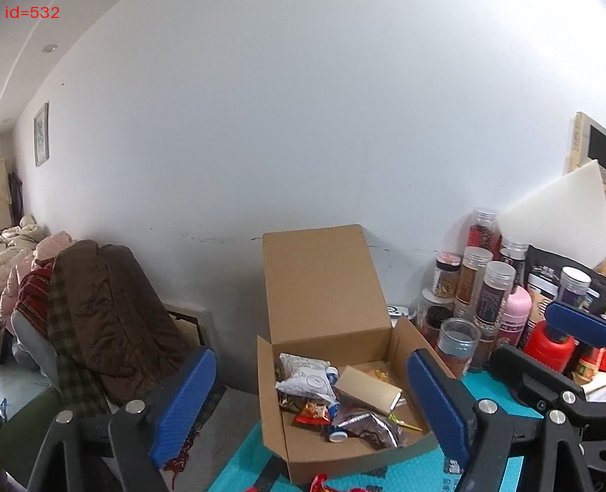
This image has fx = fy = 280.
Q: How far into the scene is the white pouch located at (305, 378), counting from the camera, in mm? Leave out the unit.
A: 368
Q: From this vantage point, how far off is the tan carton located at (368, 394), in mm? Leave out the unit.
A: 361
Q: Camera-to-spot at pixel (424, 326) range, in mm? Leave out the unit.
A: 514
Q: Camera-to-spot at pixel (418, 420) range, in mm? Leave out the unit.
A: 361
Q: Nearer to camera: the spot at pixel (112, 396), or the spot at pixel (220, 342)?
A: spot at pixel (112, 396)
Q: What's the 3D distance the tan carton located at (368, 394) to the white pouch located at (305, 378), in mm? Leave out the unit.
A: 99
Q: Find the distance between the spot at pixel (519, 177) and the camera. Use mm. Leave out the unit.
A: 455
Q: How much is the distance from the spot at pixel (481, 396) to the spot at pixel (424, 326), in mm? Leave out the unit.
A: 195
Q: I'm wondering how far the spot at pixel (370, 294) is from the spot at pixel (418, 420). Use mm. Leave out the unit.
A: 258
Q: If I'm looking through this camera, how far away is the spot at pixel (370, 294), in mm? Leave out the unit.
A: 525
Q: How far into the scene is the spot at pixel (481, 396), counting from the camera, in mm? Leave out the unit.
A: 384
